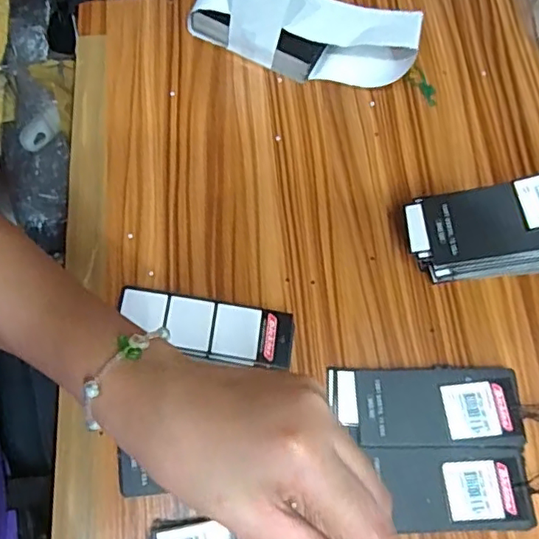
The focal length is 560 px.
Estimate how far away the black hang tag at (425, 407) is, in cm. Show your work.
Edges: (331, 409), (520, 404)
Physical size ≈ 12.8 cm
Size in pixels = √((520 - 331)² + (409 - 404)²) = 189 px
Depth = focal length · physical size / size in pixels = 560 · 12.8 / 189 = 37.9 cm
